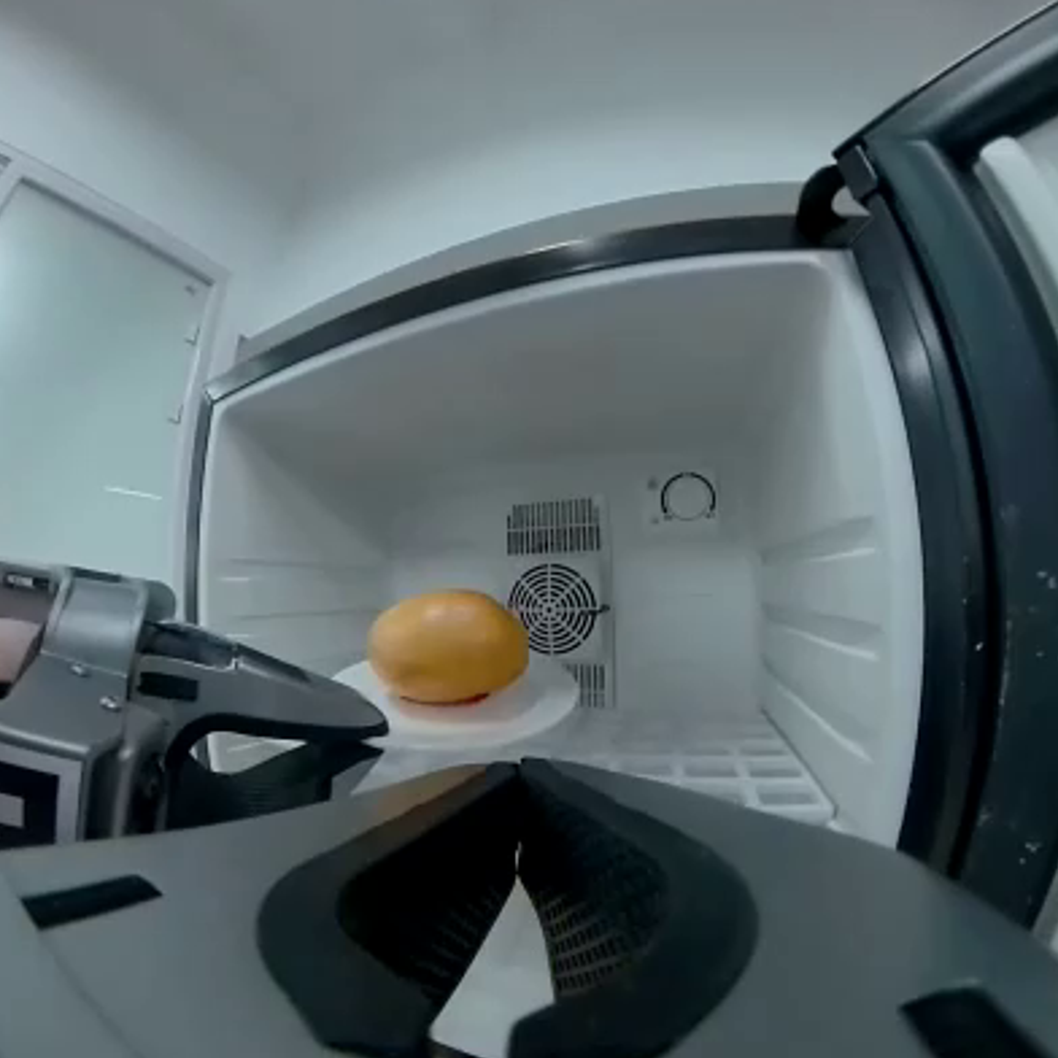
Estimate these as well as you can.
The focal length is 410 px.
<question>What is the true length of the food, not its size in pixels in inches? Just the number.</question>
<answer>3.3</answer>
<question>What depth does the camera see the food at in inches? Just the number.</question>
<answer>7.9</answer>
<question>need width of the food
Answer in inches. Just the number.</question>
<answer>2.3</answer>
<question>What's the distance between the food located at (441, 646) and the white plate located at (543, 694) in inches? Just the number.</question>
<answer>2.8</answer>
